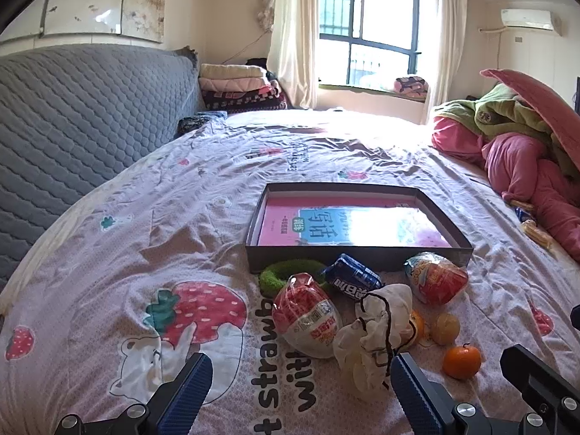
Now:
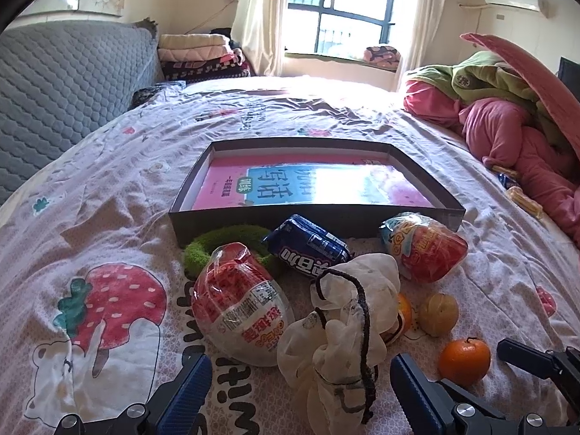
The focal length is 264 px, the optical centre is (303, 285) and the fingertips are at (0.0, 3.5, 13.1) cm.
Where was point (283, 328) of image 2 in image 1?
[336, 330]
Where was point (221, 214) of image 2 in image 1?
[287, 250]
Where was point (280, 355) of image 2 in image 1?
[335, 347]
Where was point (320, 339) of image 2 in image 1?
[362, 334]
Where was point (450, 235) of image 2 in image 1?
[455, 270]
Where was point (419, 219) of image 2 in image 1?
[433, 258]
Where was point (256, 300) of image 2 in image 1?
[321, 311]
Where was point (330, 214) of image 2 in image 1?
[368, 253]
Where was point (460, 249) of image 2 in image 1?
[462, 280]
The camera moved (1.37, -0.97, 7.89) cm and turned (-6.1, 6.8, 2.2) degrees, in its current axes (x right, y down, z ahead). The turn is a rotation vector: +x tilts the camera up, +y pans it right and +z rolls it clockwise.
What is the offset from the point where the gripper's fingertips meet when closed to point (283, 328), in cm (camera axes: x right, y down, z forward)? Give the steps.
Same point in image 1: (336, 330)
Lens distortion: small
With the camera's turn undone = (336, 330) rotated by (6.1, -6.8, -2.2) degrees = (305, 301)
Parallax in y = 301 - 328 = -27 px
Pixels from centre = 301 - 285 = 16 px
Depth = (focal length * move down - pixels from centre * move ahead) / parallax = (264 * (-0.97) - 16 * 7.89) / (-27) = (-256.08 - 126.24) / (-27) = -382.32 / (-27) = 14.2 cm
Right of the camera = (x - centre x) * depth / focal length = (283 - 303) * 14.2 / 264 = -1.1 cm
Down from the camera = (y - centre y) * depth / focal length = (328 - 285) * 14.2 / 264 = 2.3 cm
From the fingertips = (right, down, depth) - fingertips = (-1.1, 2.3, 14.2) - (0.0, 3.5, 13.1) = (-1.1, -1.2, 1.1) cm
Is that point where the fingertips would close? maybe
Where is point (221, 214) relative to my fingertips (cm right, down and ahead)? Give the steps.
Same point in image 1: (287, 250)
Lens distortion: too large to triangulate
Estimated depth ~ 21.0 cm
Right of the camera ~ -7.0 cm
Down from the camera ~ -6.0 cm
From the fingertips = (right, down, depth) - fingertips = (-7.0, -6.0, 21.0) - (0.0, 3.5, 13.1) = (-7.0, -9.5, 7.9) cm
Is that point where the fingertips would close? no
